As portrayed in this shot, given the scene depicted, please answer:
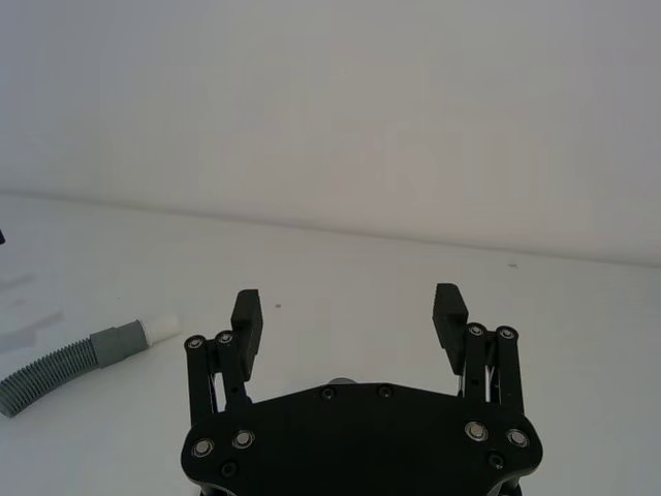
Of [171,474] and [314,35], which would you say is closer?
[171,474]

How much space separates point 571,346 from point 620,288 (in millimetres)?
118

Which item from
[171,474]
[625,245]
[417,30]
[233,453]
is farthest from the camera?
[625,245]

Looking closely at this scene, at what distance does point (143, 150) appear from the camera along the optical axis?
1.586 feet

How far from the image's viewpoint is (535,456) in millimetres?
99

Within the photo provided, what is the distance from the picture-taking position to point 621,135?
367mm

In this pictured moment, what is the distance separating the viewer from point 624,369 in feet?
1.023

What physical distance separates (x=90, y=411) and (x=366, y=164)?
0.324m

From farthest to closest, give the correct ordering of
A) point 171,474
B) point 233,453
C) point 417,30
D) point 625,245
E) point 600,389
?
point 625,245 > point 417,30 > point 600,389 > point 171,474 > point 233,453

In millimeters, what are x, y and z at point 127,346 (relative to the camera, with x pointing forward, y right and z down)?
(303, -154, 74)

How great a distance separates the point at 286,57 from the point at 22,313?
0.333 metres

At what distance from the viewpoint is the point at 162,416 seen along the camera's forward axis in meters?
0.270

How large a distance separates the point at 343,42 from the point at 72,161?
37.5cm

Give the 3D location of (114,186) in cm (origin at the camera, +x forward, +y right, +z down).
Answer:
(52.1, -28.2, -7.9)

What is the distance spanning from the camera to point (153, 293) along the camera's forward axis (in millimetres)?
376

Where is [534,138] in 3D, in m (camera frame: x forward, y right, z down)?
(0.384, 0.192, -0.104)

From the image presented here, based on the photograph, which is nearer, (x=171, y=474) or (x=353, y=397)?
(x=353, y=397)

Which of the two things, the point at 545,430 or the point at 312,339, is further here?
the point at 312,339

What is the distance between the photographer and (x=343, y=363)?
31.3 centimetres

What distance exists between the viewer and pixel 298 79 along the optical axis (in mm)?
399

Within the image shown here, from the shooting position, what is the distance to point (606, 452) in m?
0.253

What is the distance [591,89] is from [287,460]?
0.397 meters

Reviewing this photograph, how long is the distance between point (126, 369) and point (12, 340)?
0.106 metres
